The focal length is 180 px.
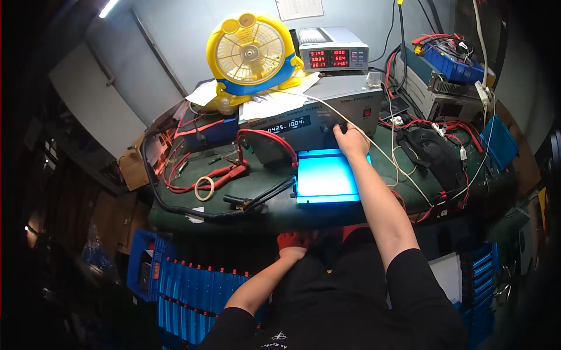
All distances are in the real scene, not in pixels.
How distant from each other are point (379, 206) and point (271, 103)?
0.380m

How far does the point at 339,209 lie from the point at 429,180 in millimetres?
337

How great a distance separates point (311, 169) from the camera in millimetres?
527

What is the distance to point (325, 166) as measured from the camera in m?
0.528

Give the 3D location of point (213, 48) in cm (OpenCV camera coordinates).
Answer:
(-20.1, -34.2, 35.7)

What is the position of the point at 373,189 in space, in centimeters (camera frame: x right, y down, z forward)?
(19.5, 3.2, 38.1)

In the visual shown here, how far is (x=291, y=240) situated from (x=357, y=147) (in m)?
0.418

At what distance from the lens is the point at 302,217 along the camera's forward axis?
561 millimetres

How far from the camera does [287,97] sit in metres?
0.475

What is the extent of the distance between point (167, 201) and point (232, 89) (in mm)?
563

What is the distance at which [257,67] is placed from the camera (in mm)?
507

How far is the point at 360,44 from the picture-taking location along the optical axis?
0.413m

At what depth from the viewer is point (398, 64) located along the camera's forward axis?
2.259 ft

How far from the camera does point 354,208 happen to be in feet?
1.772

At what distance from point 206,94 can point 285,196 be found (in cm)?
48.9

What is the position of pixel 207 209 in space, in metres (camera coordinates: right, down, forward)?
(-0.292, 0.120, 0.593)

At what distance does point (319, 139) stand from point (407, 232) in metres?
0.372

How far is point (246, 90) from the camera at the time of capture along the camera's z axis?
484 millimetres
